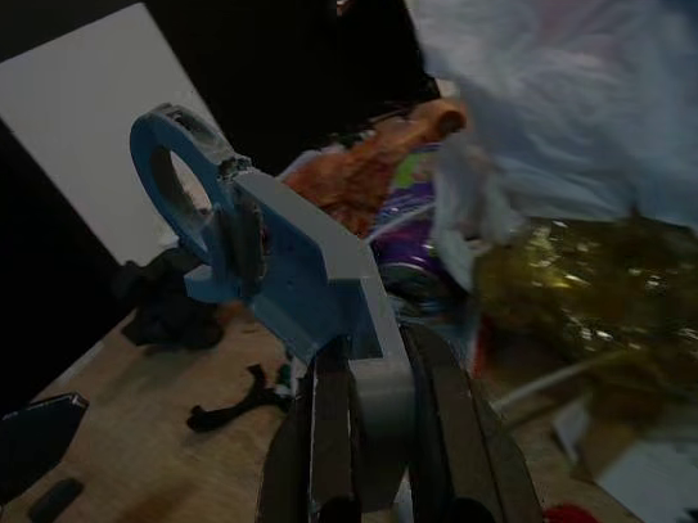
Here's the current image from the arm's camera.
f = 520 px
The range from the camera to point [161, 348] is 44.8 centimetres.
Point [503, 148] sits deeper in the scene than point [301, 410], by 13.1 centimetres.
Between point [246, 379] and point [570, 26], the object deeper in the scene is point [246, 379].
Comparing point [684, 161] with point [428, 198], the object at greater depth is point [428, 198].
The Euclidean distance from point [428, 198] to point [301, 410] measures 24.2 centimetres.
Measured point to point, point [246, 379] and point [570, 26] are 27.5 centimetres apart.
A string stretched from point [503, 148] to point [161, 348] would measure 34.8 centimetres.
